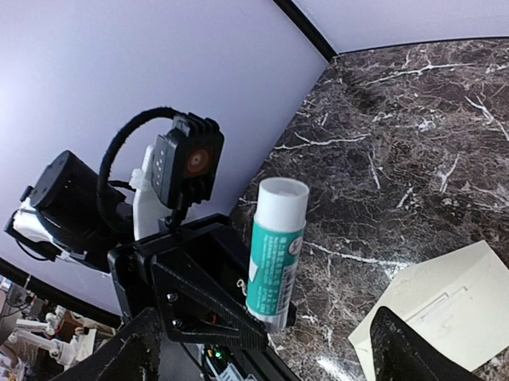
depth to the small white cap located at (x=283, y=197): 11.8 cm
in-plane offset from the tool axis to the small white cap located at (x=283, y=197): Right: 0.7 cm and up: 2.9 cm
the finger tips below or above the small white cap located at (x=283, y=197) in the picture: Below
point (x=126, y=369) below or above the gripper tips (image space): Below
